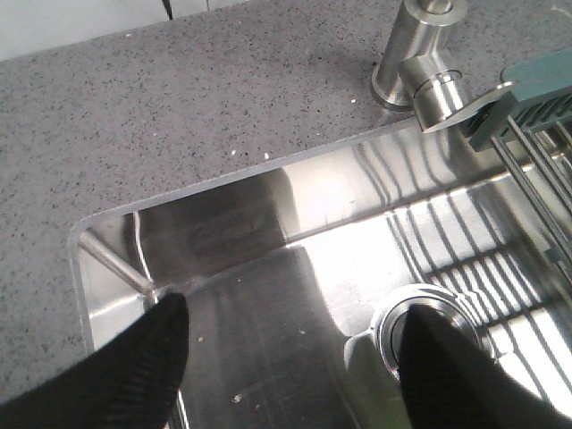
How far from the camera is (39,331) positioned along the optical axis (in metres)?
0.290

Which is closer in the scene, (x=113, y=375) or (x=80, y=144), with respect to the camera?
(x=113, y=375)

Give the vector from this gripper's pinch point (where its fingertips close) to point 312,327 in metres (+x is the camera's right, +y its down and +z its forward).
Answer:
(0.042, 0.117, 0.364)

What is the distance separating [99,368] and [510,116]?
41.4 centimetres

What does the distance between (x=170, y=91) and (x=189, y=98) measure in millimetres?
17

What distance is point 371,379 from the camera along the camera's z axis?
1.535 feet

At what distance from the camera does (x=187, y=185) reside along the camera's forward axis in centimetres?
33.7

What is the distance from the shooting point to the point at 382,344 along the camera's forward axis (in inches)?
18.94

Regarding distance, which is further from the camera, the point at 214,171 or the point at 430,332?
the point at 214,171

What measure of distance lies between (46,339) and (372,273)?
344 mm

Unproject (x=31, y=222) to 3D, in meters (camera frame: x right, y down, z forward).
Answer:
(-0.174, 0.021, 0.321)

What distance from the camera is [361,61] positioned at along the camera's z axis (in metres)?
0.390

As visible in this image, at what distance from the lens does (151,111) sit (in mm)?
363

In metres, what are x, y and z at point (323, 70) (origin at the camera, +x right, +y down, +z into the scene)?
(0.044, -0.108, 0.385)

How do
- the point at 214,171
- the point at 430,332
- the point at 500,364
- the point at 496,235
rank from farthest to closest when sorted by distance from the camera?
the point at 496,235 > the point at 500,364 > the point at 214,171 > the point at 430,332

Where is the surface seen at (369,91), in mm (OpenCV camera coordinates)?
(82, -87, 378)

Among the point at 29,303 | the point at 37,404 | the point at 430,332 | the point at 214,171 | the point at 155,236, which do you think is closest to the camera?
the point at 37,404

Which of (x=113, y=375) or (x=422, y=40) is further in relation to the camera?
(x=422, y=40)

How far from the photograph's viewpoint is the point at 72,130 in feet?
1.158

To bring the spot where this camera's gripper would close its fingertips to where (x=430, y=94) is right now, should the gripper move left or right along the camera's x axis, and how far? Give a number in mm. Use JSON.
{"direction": "right", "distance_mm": 111}

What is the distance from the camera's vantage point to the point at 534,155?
1.264 ft

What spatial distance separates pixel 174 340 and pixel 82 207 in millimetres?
261

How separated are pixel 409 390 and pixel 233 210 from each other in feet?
0.944

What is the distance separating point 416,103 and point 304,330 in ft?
0.906

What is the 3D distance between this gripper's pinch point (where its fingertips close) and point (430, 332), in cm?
4.1

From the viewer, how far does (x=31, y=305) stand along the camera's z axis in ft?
0.974

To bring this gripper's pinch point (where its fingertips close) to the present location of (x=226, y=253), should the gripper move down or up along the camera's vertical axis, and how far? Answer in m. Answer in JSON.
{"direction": "down", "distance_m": 0.034}
